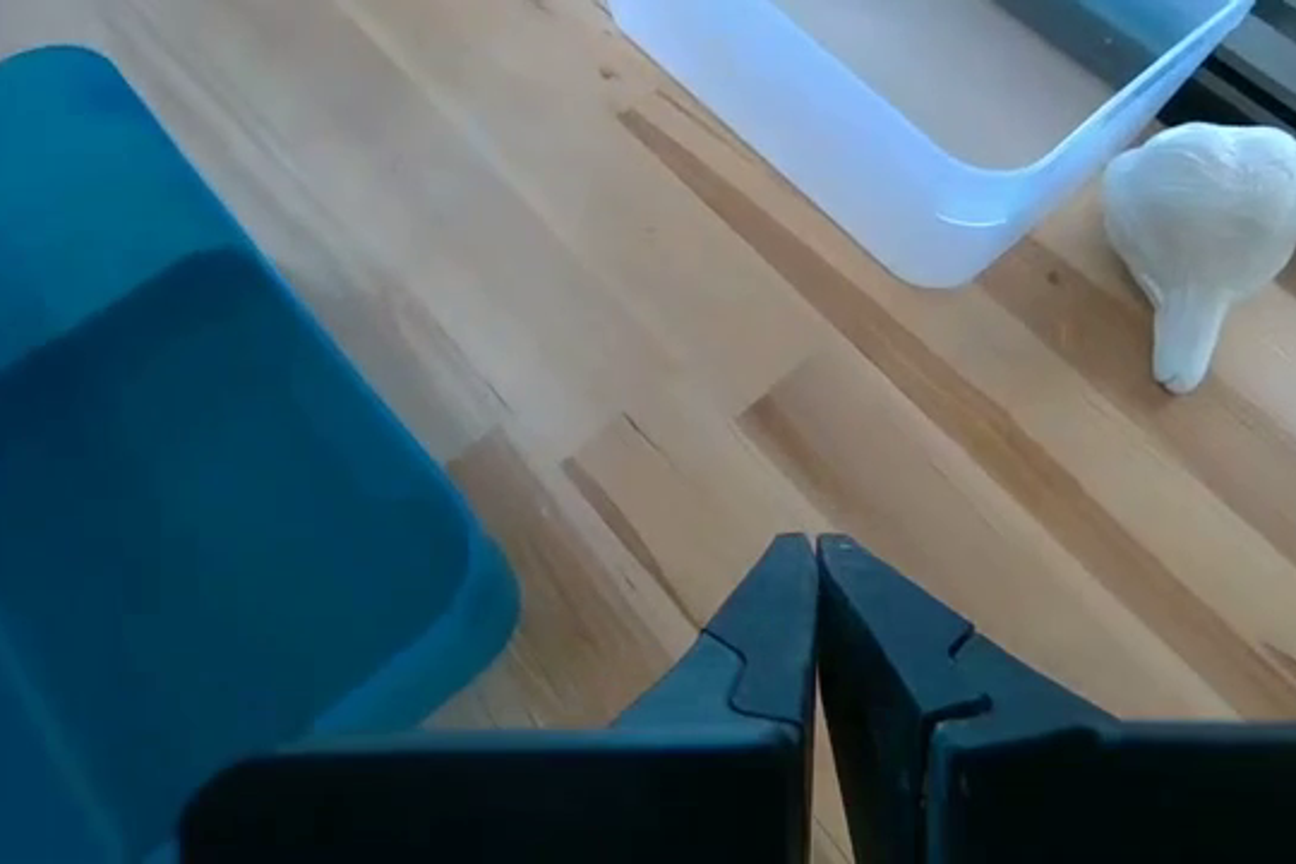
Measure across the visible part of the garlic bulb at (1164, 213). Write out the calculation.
Actual span ≈ 5.5 cm
Opposite edges: (1105, 171), (1267, 287)
Apparent span = sqrt((1267 - 1105)^2 + (287 - 171)^2) = 199 px
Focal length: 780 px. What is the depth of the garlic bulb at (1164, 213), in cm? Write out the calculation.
Distance = focal length * actual span / apparent span = 780 * 5.5 / 199 = 21.6 cm
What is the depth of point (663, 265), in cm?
24.5
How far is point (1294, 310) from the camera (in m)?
0.240
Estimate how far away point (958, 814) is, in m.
0.055
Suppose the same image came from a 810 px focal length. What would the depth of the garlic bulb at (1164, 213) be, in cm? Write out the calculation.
Distance = focal length * actual span / apparent span = 810 * 5.5 / 199 = 22.4 cm
